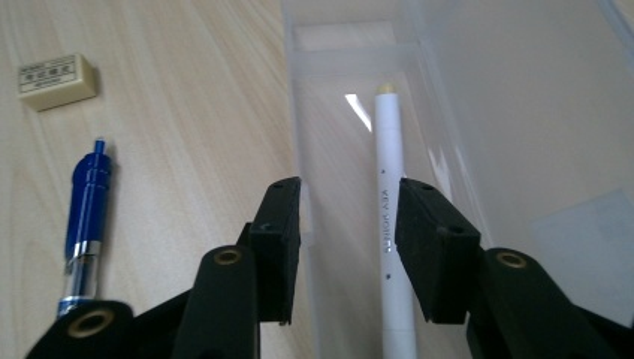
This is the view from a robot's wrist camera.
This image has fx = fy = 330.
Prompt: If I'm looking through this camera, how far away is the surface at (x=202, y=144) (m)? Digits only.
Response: 0.168

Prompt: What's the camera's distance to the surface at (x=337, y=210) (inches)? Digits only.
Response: 6.1

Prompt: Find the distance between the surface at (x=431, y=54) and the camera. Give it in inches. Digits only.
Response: 6.7

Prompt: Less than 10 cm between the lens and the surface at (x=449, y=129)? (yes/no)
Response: No.

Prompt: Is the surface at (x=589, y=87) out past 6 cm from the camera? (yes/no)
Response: Yes.

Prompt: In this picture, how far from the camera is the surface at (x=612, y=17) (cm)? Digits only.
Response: 8.7

